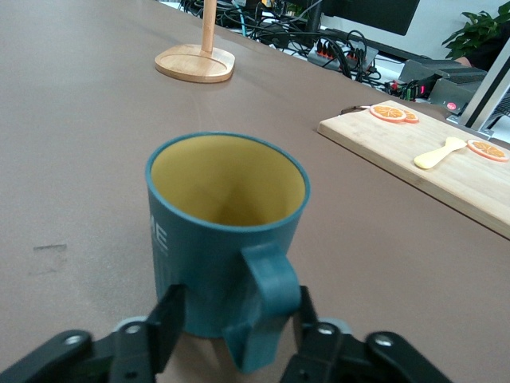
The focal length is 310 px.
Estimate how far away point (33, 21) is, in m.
0.630
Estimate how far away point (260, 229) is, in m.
0.123
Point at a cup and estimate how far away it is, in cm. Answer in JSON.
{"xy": [229, 195], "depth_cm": 19.3}
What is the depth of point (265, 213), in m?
0.185
